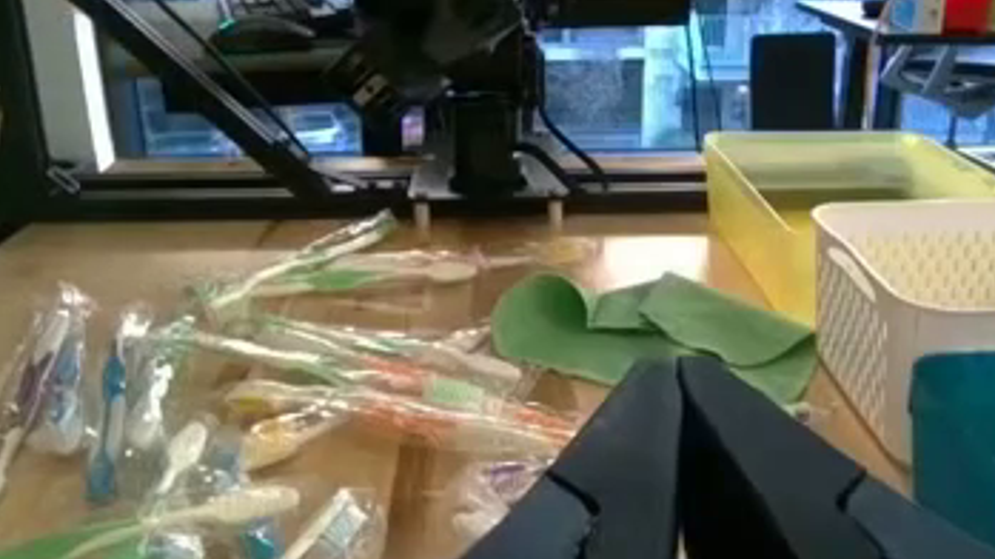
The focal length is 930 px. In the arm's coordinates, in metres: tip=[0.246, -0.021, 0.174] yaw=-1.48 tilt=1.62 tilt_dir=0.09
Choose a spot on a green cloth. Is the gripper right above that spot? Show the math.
Green cloth: pixel (571, 332)
Where the gripper would land: below the picture
Error right in the picture ≈ -0.028 m
Error up in the picture ≈ 0.399 m
Picture right, in the arm's axes = (cos(yaw), sin(yaw)) = (cos(-1.48), sin(-1.48)) = (0.091, -0.996)
Picture up, in the arm's axes = (-sin(yaw), cos(yaw)) = (0.996, 0.091)
Move = error right × picture right + error up × picture up = -0.028 × (0.091, -0.996) + 0.399 × (0.996, 0.091) = (0.395, 0.064) m
Goal = tip + move = (0.246, -0.021) + (0.395, 0.064) = (0.641, 0.043) m
Length of the move = √(0.395² + 0.064²) = 0.400 m
Lined up (within 0.02 m)? 0.400 ≥ 0.02, so no
